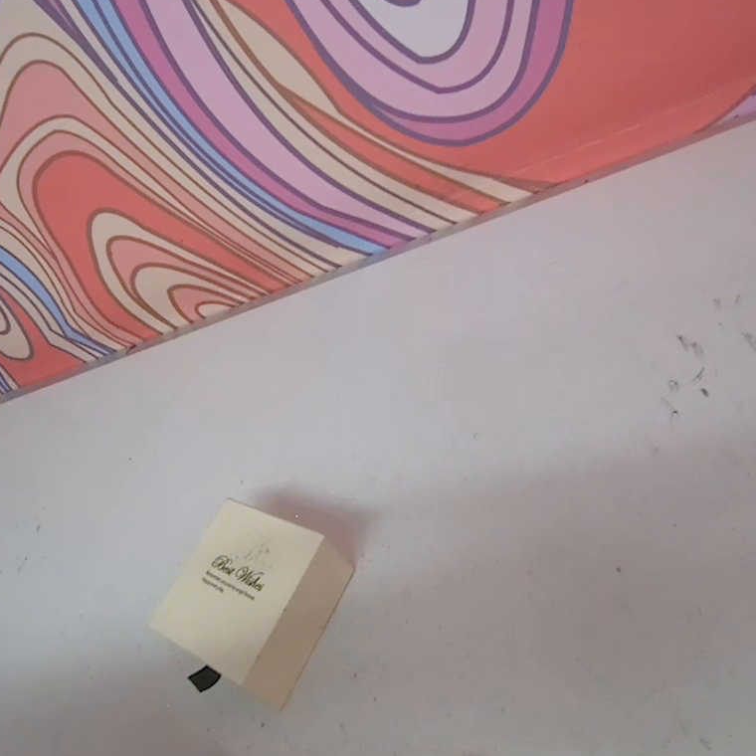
Width across the box seen at (247, 608), please.
a. 0.121 metres
b. 0.086 metres
b
Say the depth of the box seen at (247, 608).
a. 0.342 metres
b. 0.515 metres
a
